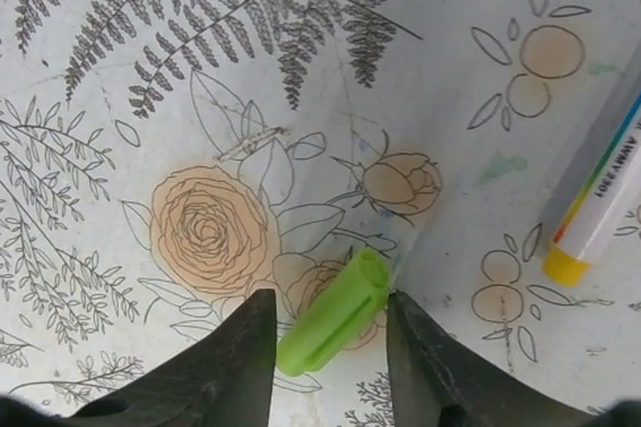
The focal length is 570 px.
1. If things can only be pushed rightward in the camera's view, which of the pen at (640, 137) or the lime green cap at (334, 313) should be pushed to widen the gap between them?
The pen
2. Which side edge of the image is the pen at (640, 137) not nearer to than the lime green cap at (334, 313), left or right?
Left
